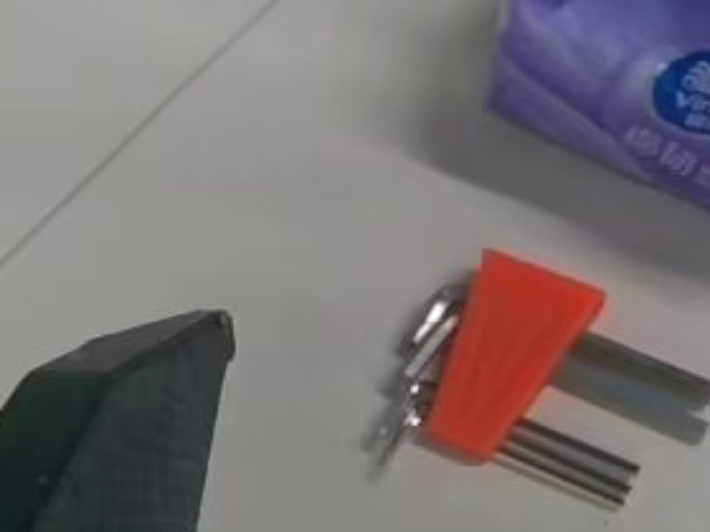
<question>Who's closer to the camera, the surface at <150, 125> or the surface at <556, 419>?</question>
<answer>the surface at <556, 419></answer>
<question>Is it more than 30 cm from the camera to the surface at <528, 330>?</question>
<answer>no</answer>
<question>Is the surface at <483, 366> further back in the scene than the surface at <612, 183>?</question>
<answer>no</answer>
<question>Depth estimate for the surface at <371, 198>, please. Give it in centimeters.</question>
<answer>25.4 cm</answer>
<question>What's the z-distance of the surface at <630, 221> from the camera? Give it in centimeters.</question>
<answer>24.2 cm</answer>
